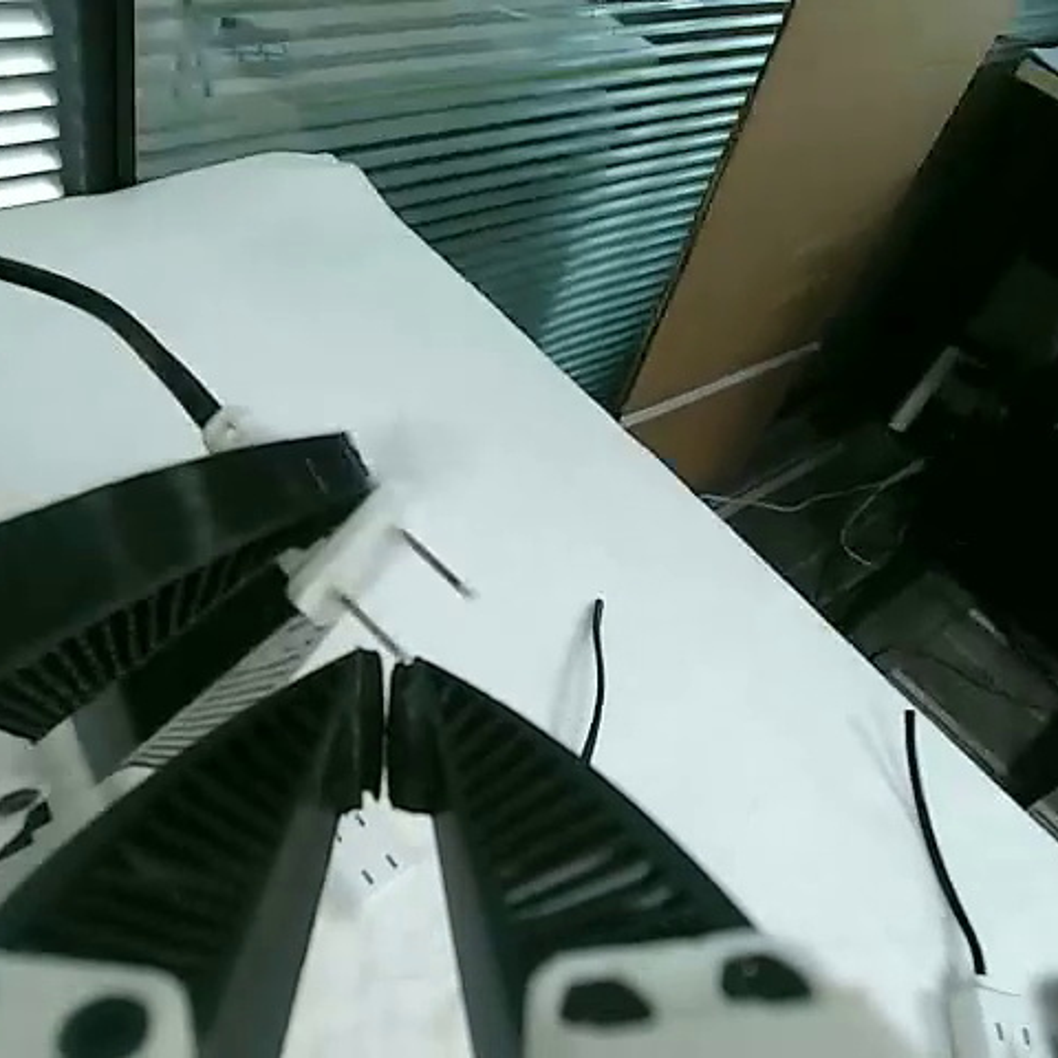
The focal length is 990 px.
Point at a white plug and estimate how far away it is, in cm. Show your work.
Position in the image: (990, 1019)
Edges: (948, 1018), (1037, 1018)
Apparent size = 1037 - 948 = 89 px
Actual size ≈ 4.0 cm
Depth = focal length * actual size / apparent size = 990 * 4.0 / 89 = 44.5 cm
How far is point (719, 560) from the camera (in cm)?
56.7
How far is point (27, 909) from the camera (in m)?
0.087
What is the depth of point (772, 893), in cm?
44.4
